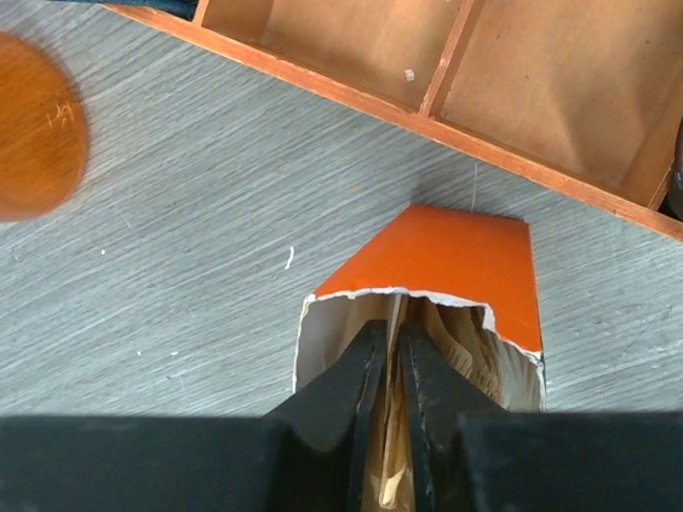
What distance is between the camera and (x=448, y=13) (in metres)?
0.210

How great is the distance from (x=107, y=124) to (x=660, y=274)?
267 millimetres

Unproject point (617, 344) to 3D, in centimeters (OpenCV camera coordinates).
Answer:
(12.7, 4.1, 22.7)

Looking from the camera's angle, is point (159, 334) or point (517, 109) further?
point (159, 334)

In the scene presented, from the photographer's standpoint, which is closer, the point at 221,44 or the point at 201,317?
the point at 221,44

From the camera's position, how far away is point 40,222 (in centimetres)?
29.2

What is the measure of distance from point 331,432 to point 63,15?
26.2 centimetres

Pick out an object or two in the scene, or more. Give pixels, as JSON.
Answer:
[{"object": "beige coffee filter", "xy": [389, 458]}]

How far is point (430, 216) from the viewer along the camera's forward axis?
0.686ft

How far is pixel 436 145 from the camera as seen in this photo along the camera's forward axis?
0.227 meters

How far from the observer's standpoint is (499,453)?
32 millimetres

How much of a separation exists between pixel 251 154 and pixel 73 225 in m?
0.108

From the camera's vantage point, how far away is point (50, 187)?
0.263 m

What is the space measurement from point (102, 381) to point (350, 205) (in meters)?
0.180

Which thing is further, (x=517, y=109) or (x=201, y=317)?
(x=201, y=317)

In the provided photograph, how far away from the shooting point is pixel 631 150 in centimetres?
20.3

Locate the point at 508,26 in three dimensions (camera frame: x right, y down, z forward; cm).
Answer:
(6.7, -9.2, 20.5)

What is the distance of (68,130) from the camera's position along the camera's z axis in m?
0.260
